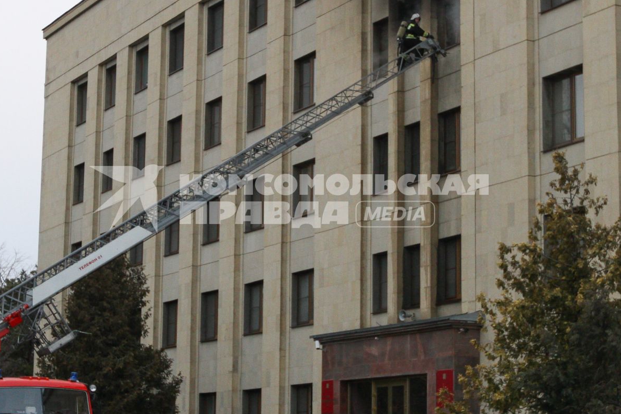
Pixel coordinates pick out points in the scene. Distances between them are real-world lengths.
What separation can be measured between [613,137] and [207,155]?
18163mm

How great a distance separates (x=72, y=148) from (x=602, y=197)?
3499cm

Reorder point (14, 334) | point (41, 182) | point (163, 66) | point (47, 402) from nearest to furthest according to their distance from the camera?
1. point (47, 402)
2. point (14, 334)
3. point (163, 66)
4. point (41, 182)

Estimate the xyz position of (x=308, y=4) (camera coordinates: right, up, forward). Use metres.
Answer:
(-0.07, 6.26, 36.81)

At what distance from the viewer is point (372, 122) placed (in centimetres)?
3328

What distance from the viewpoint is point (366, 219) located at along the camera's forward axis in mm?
32945

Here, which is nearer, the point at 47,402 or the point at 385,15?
the point at 47,402

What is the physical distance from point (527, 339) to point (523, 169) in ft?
40.1

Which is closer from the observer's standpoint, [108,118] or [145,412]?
[145,412]

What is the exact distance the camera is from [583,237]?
1653cm

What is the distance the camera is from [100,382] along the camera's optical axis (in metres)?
33.2

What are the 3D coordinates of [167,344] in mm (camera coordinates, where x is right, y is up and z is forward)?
(-5104, -4879, 42252)

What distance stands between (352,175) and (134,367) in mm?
8289

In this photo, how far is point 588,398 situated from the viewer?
13953 mm

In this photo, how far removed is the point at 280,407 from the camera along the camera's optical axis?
117 ft

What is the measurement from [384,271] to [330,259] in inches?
79.6

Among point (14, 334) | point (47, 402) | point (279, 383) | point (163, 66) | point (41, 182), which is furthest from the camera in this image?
point (41, 182)

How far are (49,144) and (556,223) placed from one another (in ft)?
126

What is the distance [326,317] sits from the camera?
33.9 meters

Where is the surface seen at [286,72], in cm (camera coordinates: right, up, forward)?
(-76, 422, 3725)

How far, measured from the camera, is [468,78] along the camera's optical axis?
30.0m

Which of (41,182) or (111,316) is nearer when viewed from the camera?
(111,316)

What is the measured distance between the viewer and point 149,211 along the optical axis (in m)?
29.6
